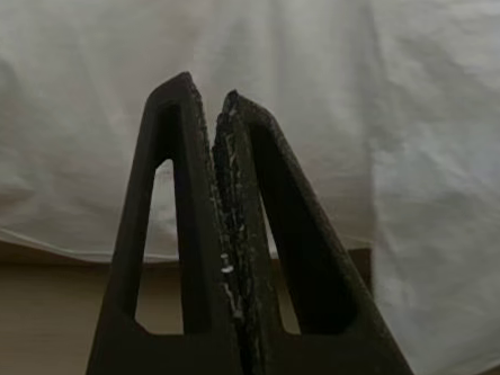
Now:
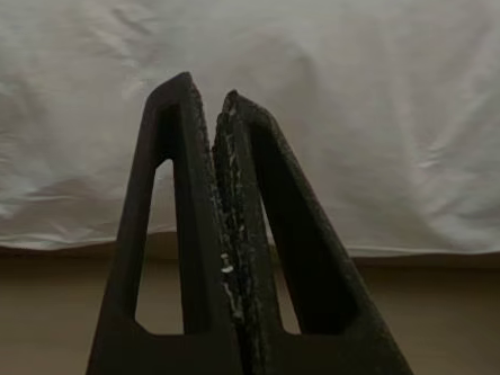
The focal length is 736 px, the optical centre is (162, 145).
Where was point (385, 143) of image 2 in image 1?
[105, 150]
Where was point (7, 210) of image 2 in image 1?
out of view
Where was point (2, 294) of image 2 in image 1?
out of view
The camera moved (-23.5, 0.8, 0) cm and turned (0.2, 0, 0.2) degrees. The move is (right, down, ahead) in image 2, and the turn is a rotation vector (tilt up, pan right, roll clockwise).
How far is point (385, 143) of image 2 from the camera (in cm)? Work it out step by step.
In image 1: (105, 150)
Lens distortion: small
Without the rotation = (105, 150) rotated by (-0.2, 0, -0.2) degrees = (105, 153)
Shift in x = 105 - 385 = -280 px
Pixels from centre = 105 - 162 = -57 px
Depth = (focal length × move right - pixels from centre × move ahead) / shift = (736 × (-23.5) - (-57) × 0) / (-280) = (-17296 - 0) / (-280) = -17296 / (-280) = 61.8 cm
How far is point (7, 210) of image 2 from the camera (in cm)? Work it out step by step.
In image 1: out of view, so can't triangulate
Estimated depth ≈ 71.1 cm
